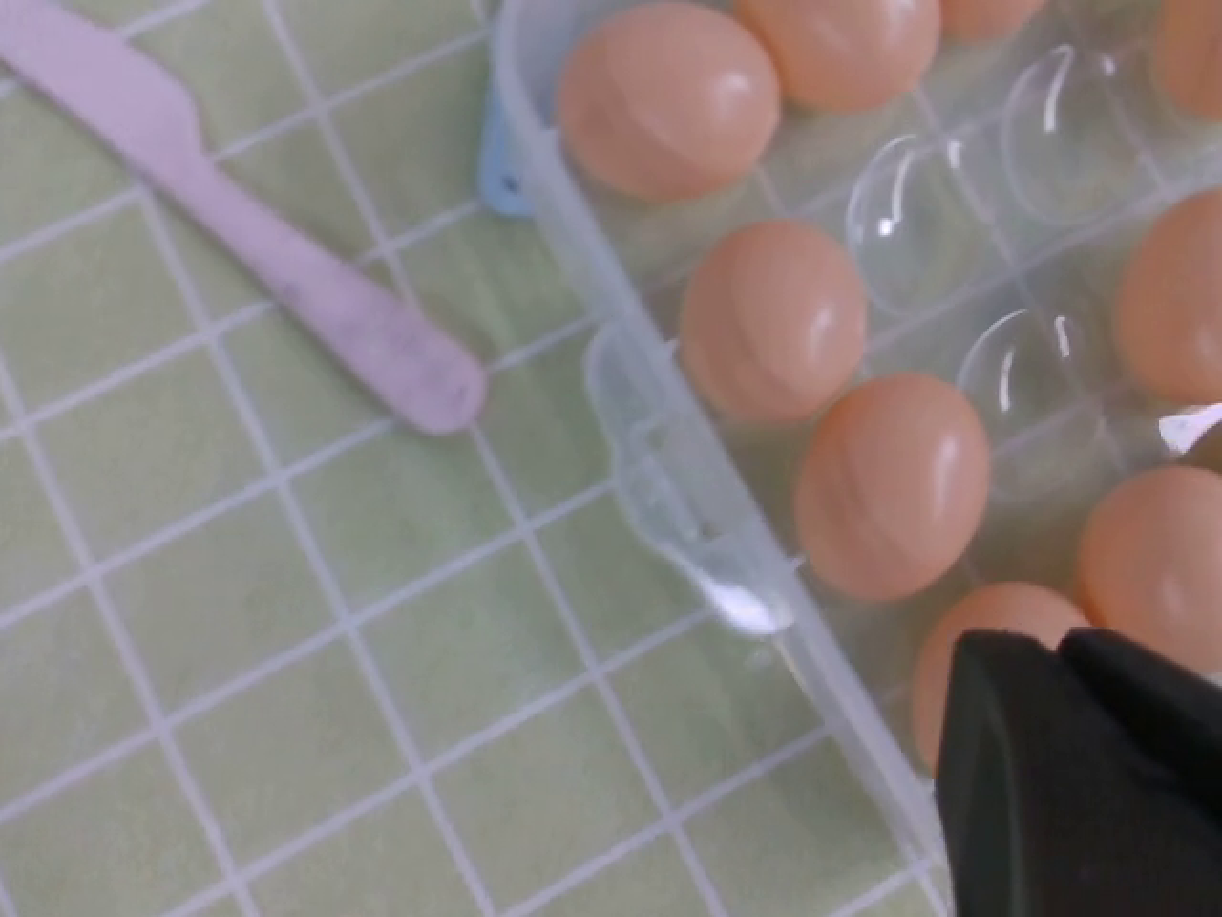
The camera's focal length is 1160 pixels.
> How wide does the hand have to open to take the large egg at (774, 304)?
0.041 metres.
